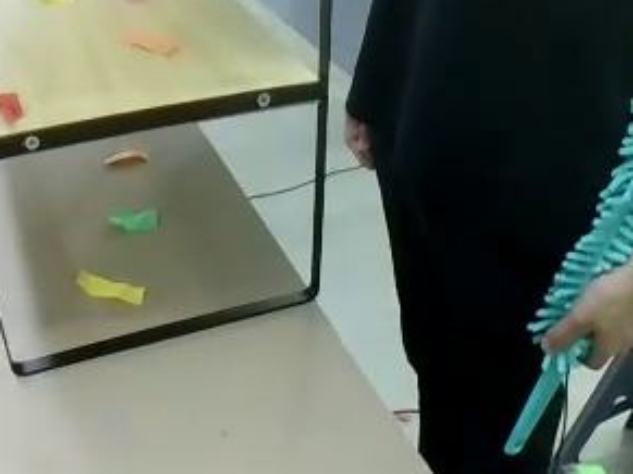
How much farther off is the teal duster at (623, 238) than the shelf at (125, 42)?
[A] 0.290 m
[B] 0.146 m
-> B
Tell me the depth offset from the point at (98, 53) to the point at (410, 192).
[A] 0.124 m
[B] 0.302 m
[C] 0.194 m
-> B
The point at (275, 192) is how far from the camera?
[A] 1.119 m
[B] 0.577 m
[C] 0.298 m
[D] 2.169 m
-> D
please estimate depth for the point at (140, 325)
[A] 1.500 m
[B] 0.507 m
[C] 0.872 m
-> B
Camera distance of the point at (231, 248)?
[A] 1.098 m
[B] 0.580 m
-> B
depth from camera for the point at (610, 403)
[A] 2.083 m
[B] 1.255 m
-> B
